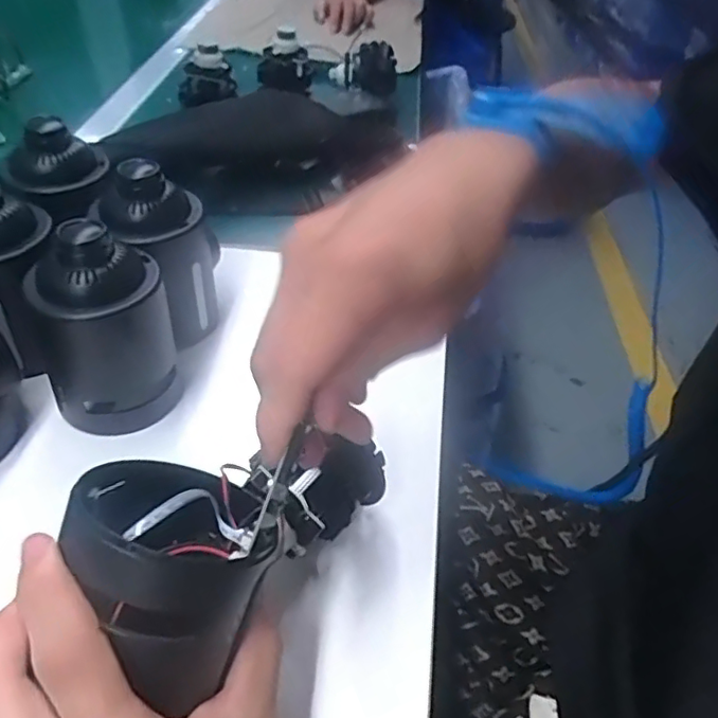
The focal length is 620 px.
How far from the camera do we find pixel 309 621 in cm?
31.2

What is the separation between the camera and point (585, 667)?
35.5 centimetres

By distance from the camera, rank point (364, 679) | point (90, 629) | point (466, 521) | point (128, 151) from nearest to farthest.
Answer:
point (90, 629), point (364, 679), point (466, 521), point (128, 151)

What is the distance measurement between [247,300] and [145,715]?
36.5 centimetres

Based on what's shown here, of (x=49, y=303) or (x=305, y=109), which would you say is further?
(x=305, y=109)

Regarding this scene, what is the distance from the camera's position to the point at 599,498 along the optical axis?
0.441m

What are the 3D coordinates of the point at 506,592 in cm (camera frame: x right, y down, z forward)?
(10.0, 15.8, 42.2)

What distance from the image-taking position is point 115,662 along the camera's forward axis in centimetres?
19.6

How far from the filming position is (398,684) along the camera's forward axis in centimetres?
29.4

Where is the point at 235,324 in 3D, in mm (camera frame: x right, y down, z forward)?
(-101, -28, 508)

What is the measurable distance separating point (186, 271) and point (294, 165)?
30.6 cm

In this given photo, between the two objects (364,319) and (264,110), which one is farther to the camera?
(264,110)

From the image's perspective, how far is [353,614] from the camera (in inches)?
12.41

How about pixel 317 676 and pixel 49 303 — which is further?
pixel 49 303

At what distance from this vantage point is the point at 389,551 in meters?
0.341

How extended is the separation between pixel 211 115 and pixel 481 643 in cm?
55.3

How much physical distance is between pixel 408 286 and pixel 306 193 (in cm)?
52.8

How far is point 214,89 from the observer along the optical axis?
747mm

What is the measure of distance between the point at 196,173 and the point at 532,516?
42.8 centimetres

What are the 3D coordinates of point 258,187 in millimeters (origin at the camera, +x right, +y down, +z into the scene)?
(-104, -178, 647)

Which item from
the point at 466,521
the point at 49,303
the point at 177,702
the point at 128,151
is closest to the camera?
the point at 177,702

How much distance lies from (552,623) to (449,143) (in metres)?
0.298

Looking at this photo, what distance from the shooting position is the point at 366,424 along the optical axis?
0.844 feet
